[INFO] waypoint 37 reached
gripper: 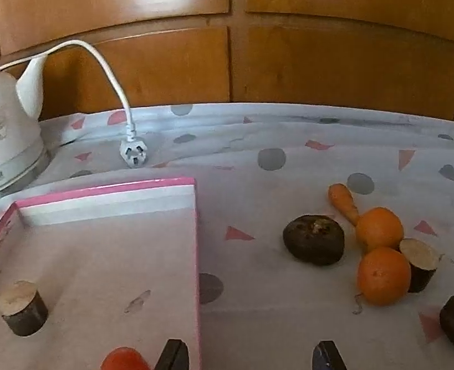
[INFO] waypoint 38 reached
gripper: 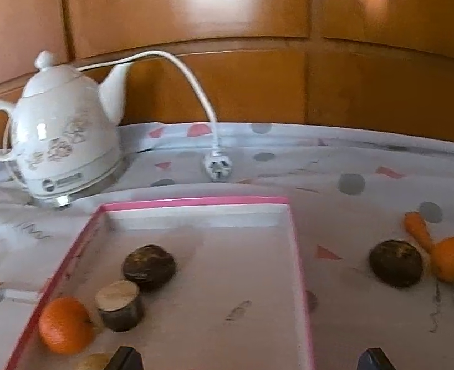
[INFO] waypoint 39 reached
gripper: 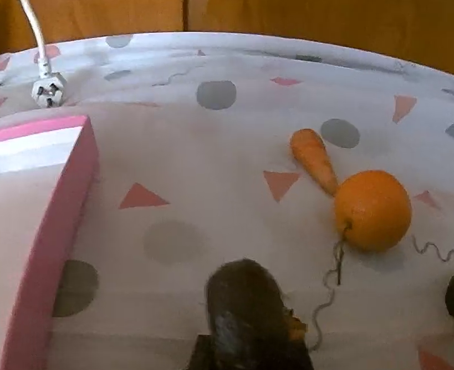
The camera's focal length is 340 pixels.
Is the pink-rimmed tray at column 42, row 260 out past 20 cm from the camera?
No
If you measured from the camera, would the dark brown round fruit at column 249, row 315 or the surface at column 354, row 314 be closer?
The dark brown round fruit at column 249, row 315
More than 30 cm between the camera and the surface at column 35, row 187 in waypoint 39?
No
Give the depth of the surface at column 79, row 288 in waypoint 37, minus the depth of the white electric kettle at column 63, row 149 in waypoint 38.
-15.6 cm
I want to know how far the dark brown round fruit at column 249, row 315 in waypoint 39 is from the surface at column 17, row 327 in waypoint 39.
7.5 cm
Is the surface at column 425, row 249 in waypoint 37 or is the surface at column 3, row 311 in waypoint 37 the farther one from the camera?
The surface at column 425, row 249 in waypoint 37
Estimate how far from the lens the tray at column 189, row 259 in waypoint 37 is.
24.7 cm
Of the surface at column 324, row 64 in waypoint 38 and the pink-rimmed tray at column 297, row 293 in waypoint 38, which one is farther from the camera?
The surface at column 324, row 64 in waypoint 38
